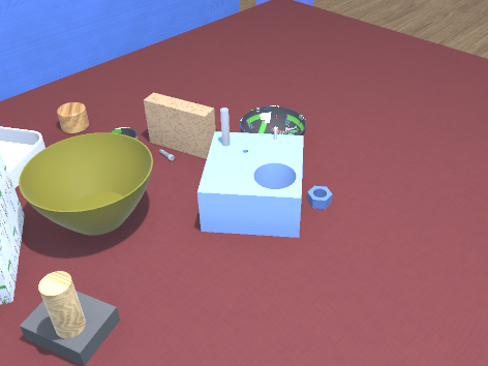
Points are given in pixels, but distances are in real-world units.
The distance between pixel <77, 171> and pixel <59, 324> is 0.23 meters.
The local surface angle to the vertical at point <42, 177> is 26 degrees.
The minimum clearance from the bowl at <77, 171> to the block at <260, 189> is 0.05 meters.
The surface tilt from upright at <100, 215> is 21 degrees.
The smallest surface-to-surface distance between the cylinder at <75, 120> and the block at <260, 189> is 0.22 meters.
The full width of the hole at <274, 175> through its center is 0.05 meters.
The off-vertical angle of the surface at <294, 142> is 90 degrees.
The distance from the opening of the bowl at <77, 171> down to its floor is 0.06 meters.
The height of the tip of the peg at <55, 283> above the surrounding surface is 0.06 meters.
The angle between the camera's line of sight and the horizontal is 39 degrees.
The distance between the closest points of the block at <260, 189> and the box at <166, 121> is 0.02 meters.
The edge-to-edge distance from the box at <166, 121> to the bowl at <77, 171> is 0.08 meters.
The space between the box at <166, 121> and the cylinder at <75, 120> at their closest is 0.11 meters.
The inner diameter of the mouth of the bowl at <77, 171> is 0.14 meters.
